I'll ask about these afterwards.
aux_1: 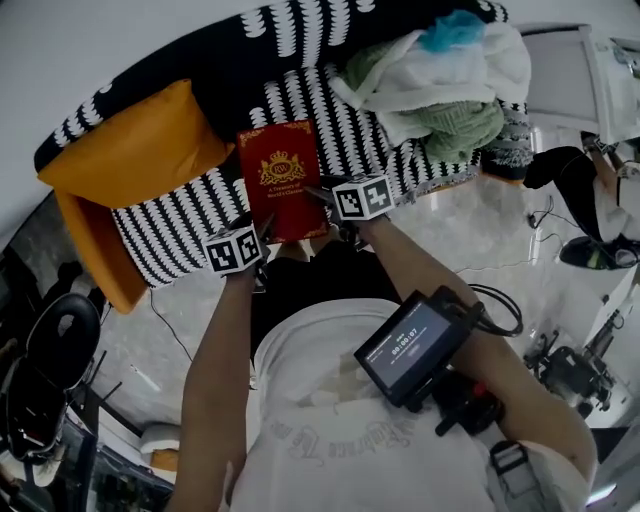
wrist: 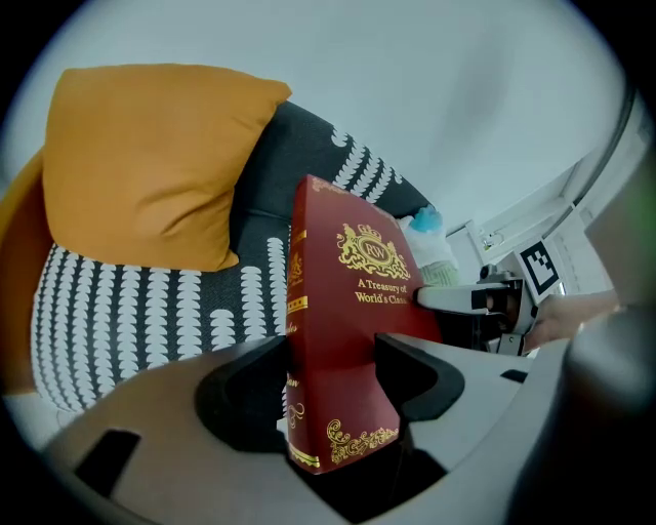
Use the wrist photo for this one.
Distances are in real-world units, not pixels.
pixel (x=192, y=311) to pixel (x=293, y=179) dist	0.370 m
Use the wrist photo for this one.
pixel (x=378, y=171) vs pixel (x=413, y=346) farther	Pixel (x=378, y=171)
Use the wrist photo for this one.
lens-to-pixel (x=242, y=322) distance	0.291 m
